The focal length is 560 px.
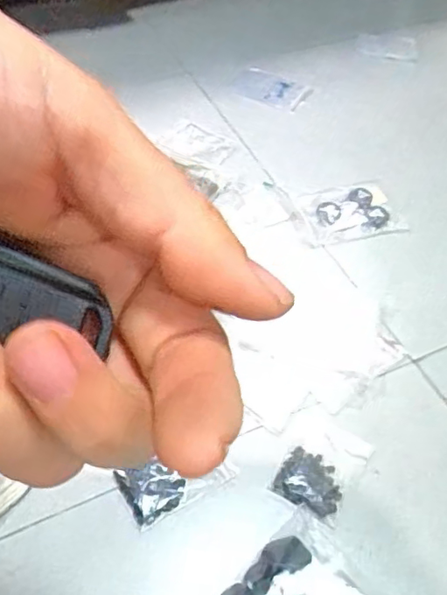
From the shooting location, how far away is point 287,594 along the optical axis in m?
0.45

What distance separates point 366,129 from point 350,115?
42 mm

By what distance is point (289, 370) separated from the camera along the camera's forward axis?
595 mm

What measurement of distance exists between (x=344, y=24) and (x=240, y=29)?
20.0 centimetres

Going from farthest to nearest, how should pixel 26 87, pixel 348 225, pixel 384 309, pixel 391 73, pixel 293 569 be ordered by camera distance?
pixel 391 73 → pixel 348 225 → pixel 384 309 → pixel 293 569 → pixel 26 87

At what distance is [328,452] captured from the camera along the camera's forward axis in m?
0.54

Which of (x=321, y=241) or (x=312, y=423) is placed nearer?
(x=312, y=423)

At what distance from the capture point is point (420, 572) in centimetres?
48.8

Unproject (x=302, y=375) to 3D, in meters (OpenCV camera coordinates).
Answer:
(0.082, 0.082, 0.591)

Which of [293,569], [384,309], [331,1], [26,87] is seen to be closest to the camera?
[26,87]

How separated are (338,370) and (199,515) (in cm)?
21.1

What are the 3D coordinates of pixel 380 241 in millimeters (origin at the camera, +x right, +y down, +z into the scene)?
(199, -71, 728)

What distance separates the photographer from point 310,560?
1.532ft

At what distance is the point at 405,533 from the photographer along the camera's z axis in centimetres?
50.7

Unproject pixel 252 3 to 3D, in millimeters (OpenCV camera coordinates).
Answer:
(55, -562, 1116)

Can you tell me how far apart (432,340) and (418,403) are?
0.275 feet

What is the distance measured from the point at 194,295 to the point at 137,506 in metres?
0.44

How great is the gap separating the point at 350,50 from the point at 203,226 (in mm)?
1017

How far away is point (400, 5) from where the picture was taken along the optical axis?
1.11 m

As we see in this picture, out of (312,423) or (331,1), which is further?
(331,1)

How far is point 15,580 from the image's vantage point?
0.46 metres

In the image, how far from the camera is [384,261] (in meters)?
0.70
